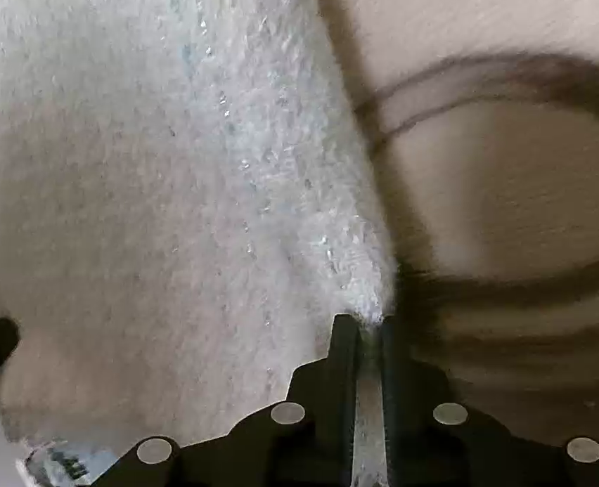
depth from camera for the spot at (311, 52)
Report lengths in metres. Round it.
0.09
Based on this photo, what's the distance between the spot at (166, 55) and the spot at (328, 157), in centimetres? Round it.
5
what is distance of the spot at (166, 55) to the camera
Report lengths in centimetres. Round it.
10
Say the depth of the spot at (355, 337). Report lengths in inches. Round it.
4
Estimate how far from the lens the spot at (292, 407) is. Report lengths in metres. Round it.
0.08
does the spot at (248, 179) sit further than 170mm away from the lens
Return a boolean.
False
